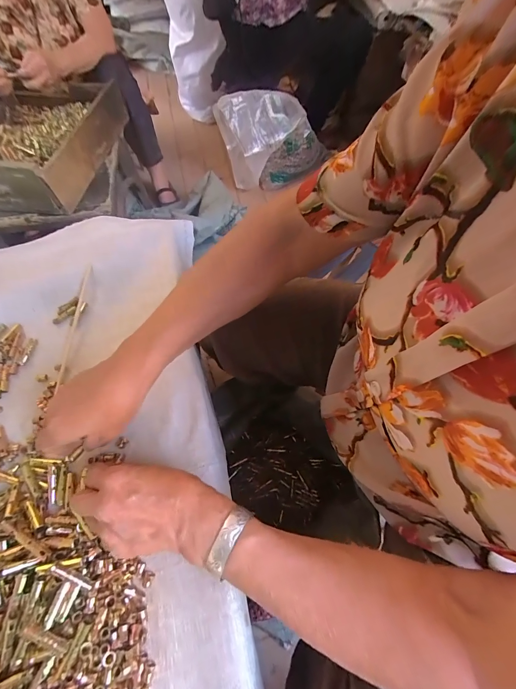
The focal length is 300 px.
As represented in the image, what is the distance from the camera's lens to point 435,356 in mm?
196

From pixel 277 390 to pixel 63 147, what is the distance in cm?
78.5

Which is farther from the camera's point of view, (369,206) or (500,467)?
(369,206)

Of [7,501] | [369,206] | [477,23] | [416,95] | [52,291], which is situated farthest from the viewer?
[52,291]

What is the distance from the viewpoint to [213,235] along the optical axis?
105.2 cm

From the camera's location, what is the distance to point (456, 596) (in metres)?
0.195

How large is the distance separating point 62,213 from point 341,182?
2.580 feet

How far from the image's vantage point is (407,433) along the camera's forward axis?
0.731 feet

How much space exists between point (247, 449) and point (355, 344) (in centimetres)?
39.1

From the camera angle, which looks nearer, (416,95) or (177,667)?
(416,95)

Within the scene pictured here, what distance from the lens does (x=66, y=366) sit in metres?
0.401

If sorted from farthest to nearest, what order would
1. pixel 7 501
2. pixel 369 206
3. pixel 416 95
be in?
pixel 7 501 > pixel 369 206 > pixel 416 95

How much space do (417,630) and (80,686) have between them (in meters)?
0.272

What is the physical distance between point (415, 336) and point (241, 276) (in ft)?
0.532

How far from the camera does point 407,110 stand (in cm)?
19.8

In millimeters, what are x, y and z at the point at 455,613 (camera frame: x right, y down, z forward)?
(122, 165, 183)

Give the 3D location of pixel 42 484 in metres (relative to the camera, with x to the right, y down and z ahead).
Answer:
(-0.242, 0.157, 0.335)

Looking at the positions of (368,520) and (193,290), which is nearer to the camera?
(193,290)

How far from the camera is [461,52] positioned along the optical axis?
6.72 inches

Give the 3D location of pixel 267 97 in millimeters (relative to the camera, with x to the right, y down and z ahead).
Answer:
(36, -933, 1126)

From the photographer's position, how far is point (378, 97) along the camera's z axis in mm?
1575

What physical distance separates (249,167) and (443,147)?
1.234 metres

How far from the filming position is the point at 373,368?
25.1 cm
